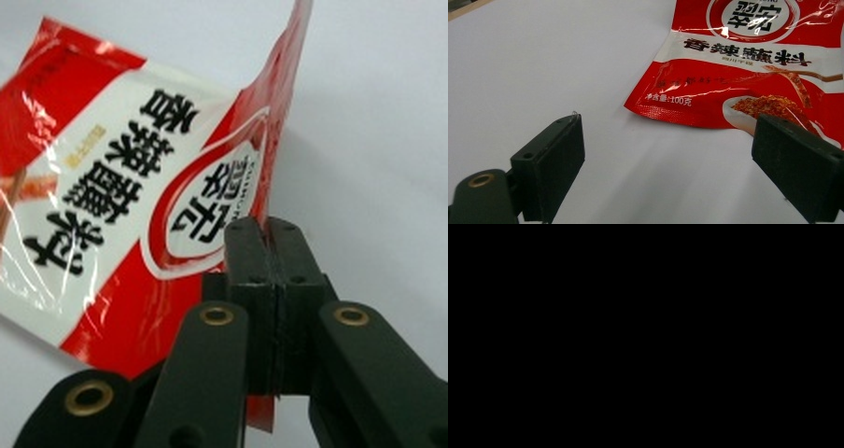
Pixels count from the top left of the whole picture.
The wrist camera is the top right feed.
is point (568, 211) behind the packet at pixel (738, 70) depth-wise Nope.
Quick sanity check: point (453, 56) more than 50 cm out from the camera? Nope.
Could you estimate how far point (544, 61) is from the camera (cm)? 22.3
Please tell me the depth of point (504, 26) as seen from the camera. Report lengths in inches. 10.7
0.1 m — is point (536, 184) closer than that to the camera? Yep.
